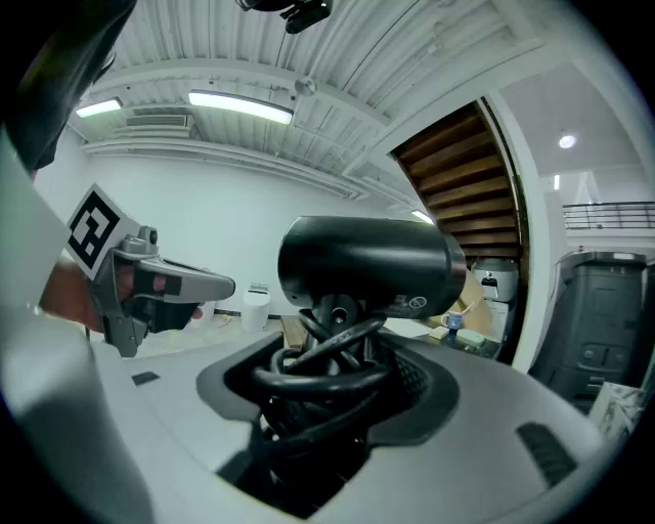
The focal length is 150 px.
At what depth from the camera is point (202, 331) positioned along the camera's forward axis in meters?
1.578

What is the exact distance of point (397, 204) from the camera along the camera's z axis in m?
3.308

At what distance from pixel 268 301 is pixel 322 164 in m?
2.537

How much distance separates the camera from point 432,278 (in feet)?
0.320

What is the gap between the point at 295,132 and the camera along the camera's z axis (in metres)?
1.882

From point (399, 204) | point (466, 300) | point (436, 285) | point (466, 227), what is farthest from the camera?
point (399, 204)

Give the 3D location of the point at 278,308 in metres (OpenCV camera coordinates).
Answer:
(-0.859, 0.856, 2.539)

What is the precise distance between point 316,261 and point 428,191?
2.630 meters

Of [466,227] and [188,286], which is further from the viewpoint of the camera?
[466,227]

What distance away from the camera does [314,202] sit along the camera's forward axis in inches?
113.04

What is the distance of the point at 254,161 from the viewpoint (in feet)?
6.980

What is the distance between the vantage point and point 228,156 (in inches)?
76.68

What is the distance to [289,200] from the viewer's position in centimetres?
266.5

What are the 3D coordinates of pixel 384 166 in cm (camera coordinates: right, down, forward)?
(83.4, -139.3, 205.7)

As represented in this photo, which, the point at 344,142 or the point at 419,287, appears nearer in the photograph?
the point at 419,287

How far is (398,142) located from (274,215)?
7.094ft

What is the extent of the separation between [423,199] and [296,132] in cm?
215.5

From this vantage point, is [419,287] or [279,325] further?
[279,325]

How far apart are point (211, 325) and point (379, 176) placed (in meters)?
3.629

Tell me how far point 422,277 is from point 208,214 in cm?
291.3

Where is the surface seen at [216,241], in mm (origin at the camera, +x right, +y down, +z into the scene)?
(-1779, -285, 2141)

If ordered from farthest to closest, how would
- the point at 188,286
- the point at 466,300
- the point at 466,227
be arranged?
the point at 466,227 → the point at 466,300 → the point at 188,286

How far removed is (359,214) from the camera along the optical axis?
3307 millimetres
